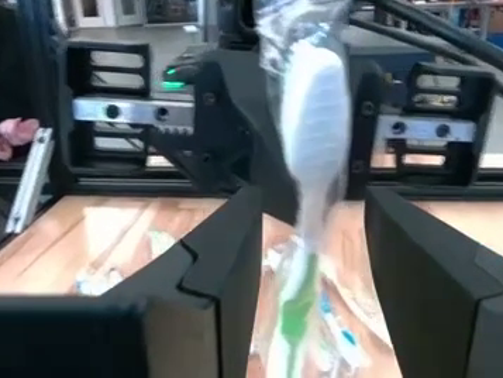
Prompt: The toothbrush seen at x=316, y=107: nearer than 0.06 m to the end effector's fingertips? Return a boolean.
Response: true

